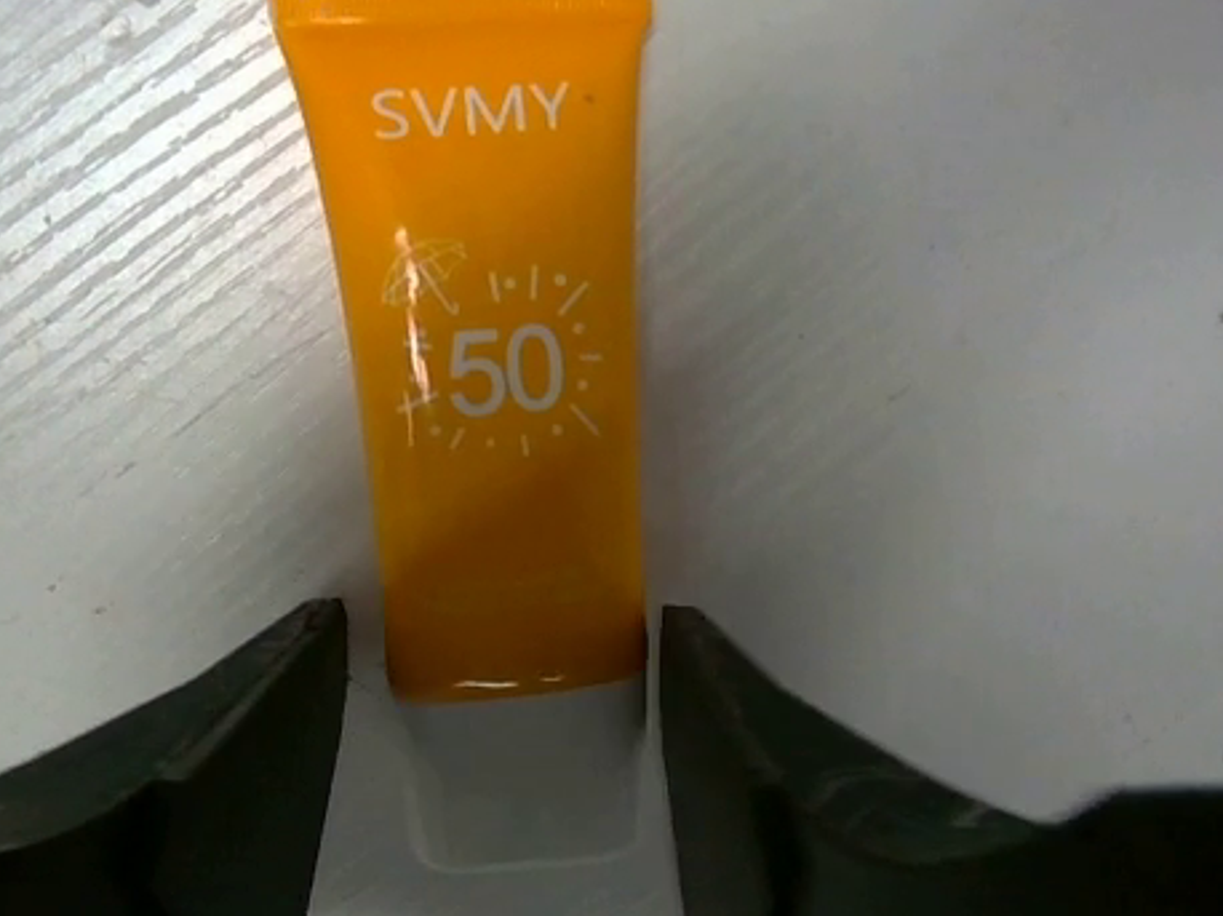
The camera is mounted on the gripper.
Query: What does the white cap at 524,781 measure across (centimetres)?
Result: 3.3 centimetres, roughly.
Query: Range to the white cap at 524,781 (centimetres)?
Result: Estimated at 14.1 centimetres.
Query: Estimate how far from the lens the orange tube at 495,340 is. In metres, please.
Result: About 0.126 metres.
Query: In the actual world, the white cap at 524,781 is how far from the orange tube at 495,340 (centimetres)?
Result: Around 5.9 centimetres.
